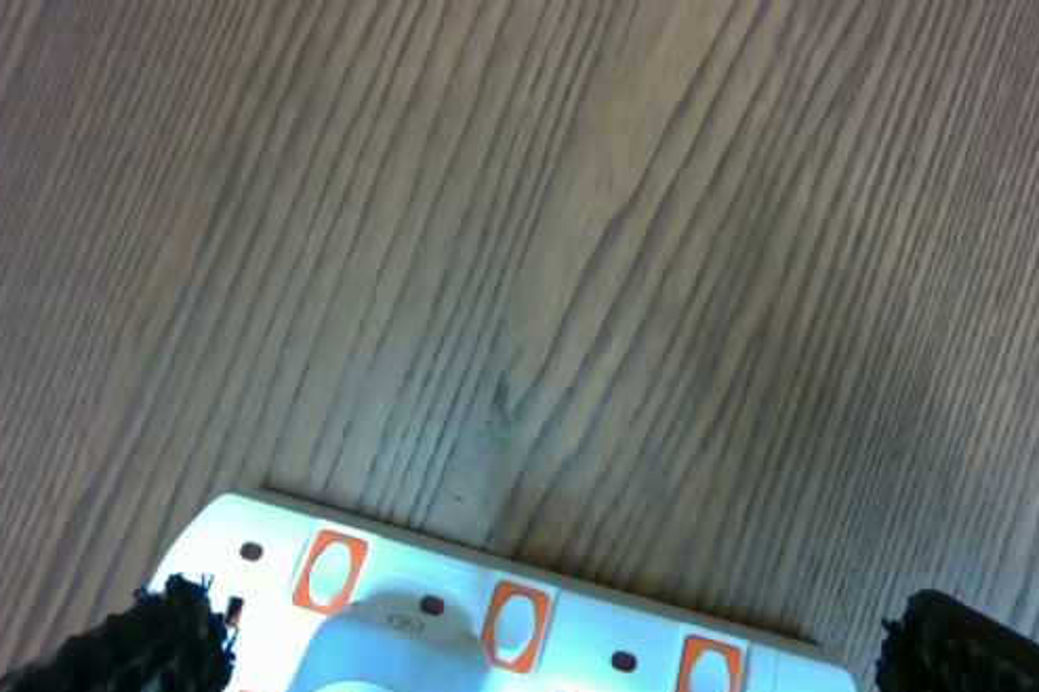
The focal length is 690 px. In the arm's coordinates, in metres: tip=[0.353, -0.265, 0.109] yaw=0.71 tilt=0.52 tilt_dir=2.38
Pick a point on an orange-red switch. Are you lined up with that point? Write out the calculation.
Orange-red switch: pixel (711, 659)
Spot straight below the gripper: (593, 522)
Error right in the picture ≈ 0.032 m
Error up in the picture ≈ -0.033 m
Picture right, in the arm's axes = (cos(yaw), sin(yaw)) = (cos(0.71), sin(0.71)) = (0.758, 0.652)
Picture up, in the arm's axes = (-sin(yaw), cos(yaw)) = (-0.652, 0.758)
Move = error right × picture right + error up × picture up = 0.032 × (0.758, 0.652) + (-0.033) × (-0.652, 0.758) = (0.046, -0.004) m
Target = tip + move = (0.353, -0.265) + (0.046, -0.004) = (0.399, -0.269) m
Distance to move = √(0.046² + (-0.004)²) = 0.046 m
Lined up (within 0.02 m)? 0.046 ≥ 0.02, so no
